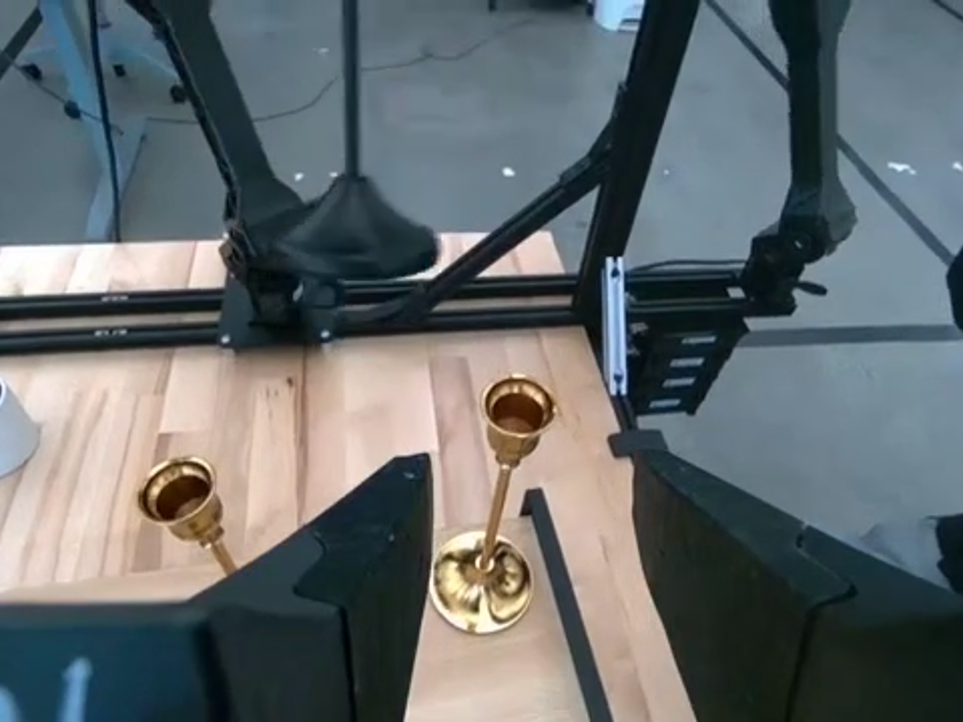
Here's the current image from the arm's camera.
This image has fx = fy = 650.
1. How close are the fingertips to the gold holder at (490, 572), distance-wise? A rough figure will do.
0.34m
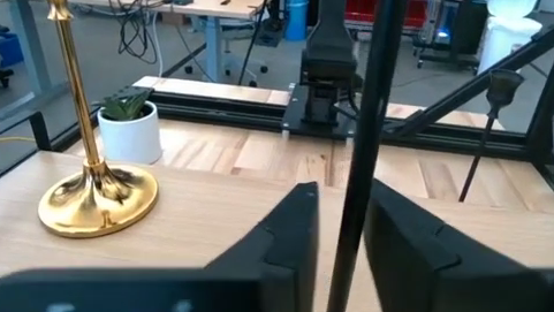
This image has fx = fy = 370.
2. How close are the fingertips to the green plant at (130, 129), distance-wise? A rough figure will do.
0.45m
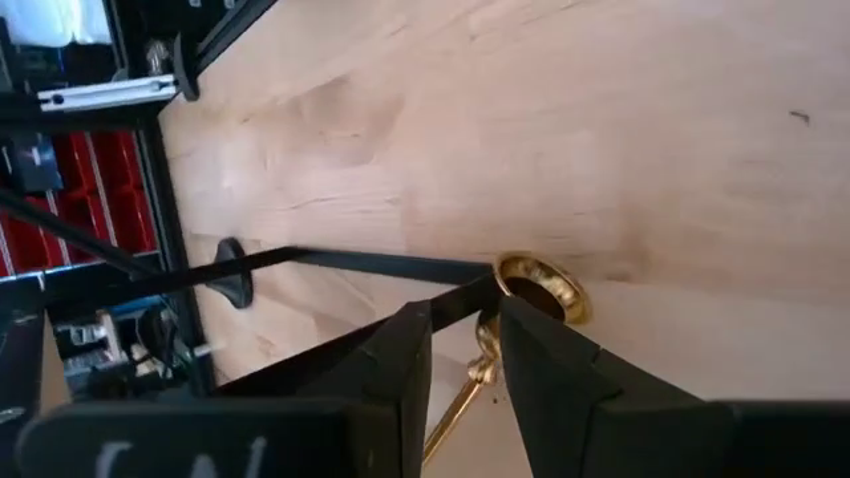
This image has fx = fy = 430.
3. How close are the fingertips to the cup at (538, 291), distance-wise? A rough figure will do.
0.04m
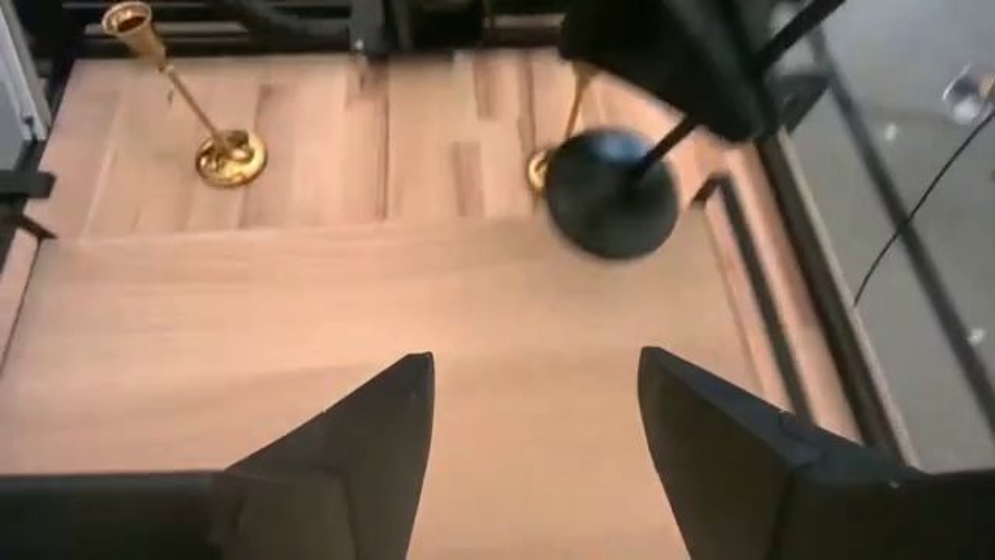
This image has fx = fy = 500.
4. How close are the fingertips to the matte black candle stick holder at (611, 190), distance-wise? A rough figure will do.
0.16m
